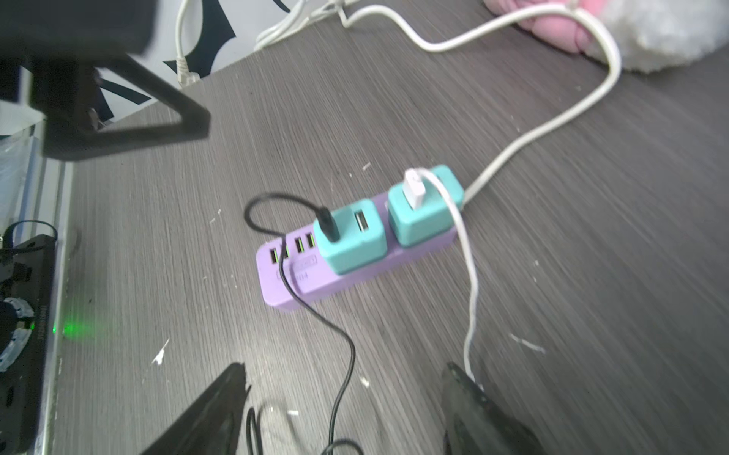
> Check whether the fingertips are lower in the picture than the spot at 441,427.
No.
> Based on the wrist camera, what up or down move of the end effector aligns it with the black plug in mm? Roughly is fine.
Up by 28 mm.
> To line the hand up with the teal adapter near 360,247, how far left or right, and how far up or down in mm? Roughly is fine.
Right by 3 mm / up by 12 mm.
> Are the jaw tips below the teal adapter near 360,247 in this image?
Yes.
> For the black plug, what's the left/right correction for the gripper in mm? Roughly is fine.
Left by 15 mm.
